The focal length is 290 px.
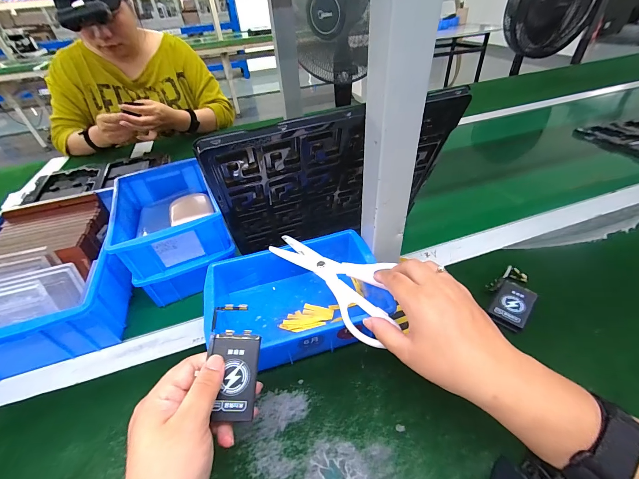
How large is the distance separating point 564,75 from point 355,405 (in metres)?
1.553

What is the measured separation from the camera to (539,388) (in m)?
0.195

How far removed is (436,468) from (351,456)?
0.073 m

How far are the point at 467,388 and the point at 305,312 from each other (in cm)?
20.6

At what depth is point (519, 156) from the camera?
138.3cm

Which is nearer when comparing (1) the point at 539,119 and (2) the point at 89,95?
(2) the point at 89,95

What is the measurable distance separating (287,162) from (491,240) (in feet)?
1.134

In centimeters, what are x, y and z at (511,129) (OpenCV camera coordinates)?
(84.0, -48.0, 126.2)

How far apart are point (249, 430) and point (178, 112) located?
2.634 feet

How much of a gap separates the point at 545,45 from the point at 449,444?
151.8cm

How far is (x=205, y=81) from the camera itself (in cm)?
93.0

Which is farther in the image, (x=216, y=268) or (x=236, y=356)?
(x=216, y=268)

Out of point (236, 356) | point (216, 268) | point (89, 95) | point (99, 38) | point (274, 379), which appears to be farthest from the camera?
point (89, 95)

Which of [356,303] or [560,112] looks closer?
[356,303]

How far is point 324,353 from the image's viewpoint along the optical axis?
1.111 ft

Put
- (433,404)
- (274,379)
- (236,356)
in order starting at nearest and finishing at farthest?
(236,356) < (433,404) < (274,379)

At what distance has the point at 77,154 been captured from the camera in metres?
0.877

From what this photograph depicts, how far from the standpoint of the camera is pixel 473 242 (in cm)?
45.0

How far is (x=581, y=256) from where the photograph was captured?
16.61 inches

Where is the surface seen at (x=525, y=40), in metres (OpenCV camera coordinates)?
(0.811, -0.785, 1.137)

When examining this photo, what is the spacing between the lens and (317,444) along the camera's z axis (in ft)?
0.886

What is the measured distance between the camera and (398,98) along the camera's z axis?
0.243 meters

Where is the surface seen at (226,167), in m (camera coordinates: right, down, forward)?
(-0.096, -0.074, 0.297)
